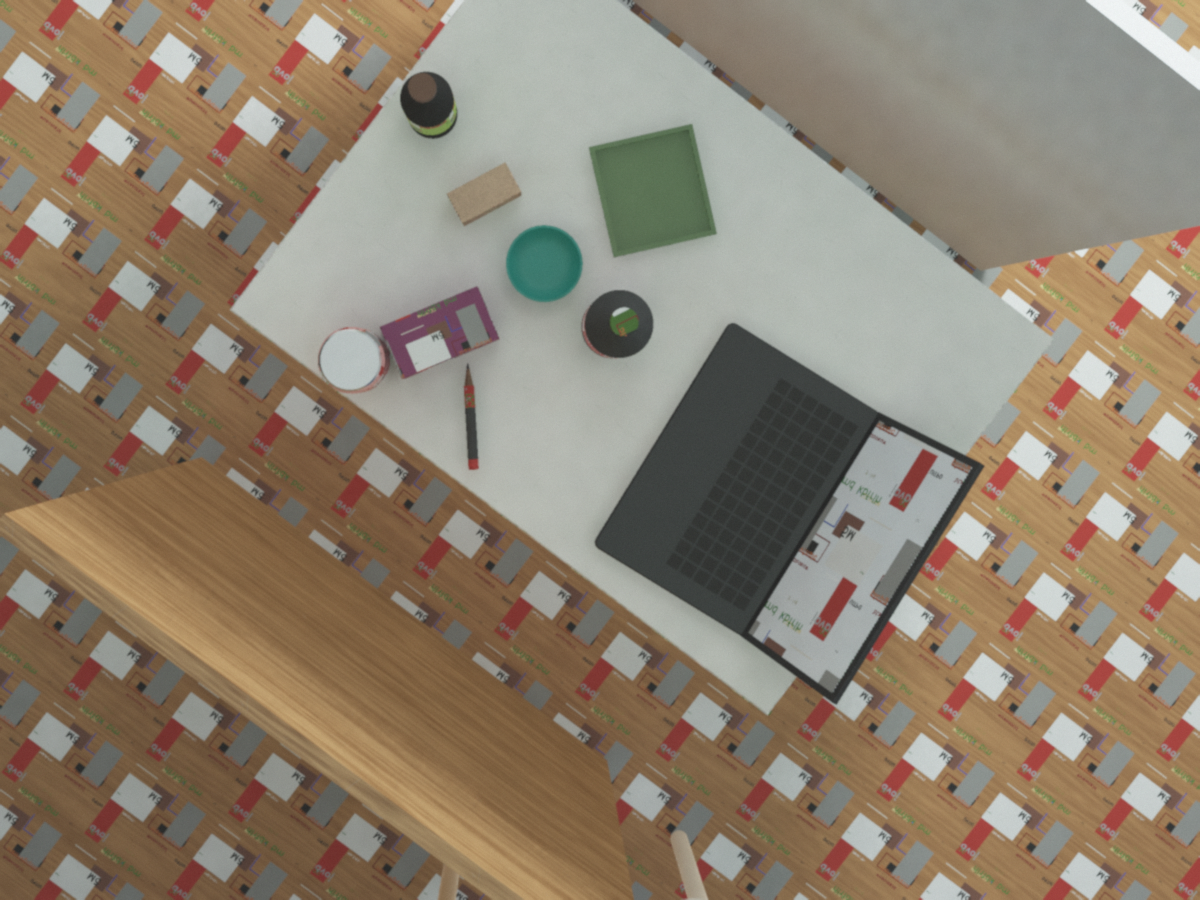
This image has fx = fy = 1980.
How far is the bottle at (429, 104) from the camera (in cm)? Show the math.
True size ~ 5.8 cm
Opposite edges: (406, 116), (452, 93)
Size in the image = sqrt((452 - 406)**2 + (116 - 93)**2) = 51 px
Depth = focal length * true size / size in the image = 1980 * 5.8 / 51 = 225.2 cm
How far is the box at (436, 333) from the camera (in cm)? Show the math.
True size ~ 12.2 cm
Opposite edges: (391, 353), (488, 312)
Size in the image = sqrt((488 - 391)**2 + (353 - 312)**2) = 105 px
Depth = focal length * true size / size in the image = 1980 * 12.2 / 105 = 230.1 cm
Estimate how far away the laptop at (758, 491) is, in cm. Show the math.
True size ~ 35.8 cm
Opposite edges: (662, 431), (910, 585)
Size in the image = sqrt((910 - 662)**2 + (585 - 431)**2) = 292 px
Depth = focal length * true size / size in the image = 1980 * 35.8 / 292 = 242.8 cm
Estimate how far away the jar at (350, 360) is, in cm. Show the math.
True size ~ 8.2 cm
Opposite edges: (318, 360), (389, 360)
Size in the image = 389 - 318 = 71 px
Depth = focal length * true size / size in the image = 1980 * 8.2 / 71 = 228.7 cm
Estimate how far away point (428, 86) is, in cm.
214.2
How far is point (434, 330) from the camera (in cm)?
230.7
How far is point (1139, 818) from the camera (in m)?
3.326
